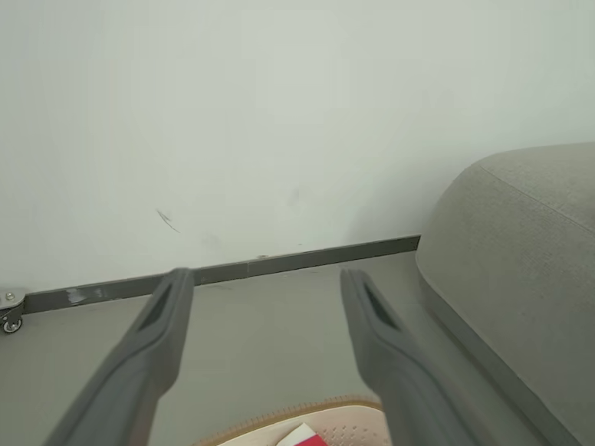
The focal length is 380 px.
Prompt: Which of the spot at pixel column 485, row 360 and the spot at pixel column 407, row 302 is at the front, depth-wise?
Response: spot at pixel column 485, row 360

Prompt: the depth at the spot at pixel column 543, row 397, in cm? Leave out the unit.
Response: 52.7

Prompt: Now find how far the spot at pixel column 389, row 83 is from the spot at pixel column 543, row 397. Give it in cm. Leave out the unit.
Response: 59.8

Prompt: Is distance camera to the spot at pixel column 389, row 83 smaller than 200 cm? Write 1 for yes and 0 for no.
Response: 1

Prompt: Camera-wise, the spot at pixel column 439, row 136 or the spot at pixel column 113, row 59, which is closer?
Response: spot at pixel column 113, row 59

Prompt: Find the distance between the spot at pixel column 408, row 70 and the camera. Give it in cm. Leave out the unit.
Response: 75.8

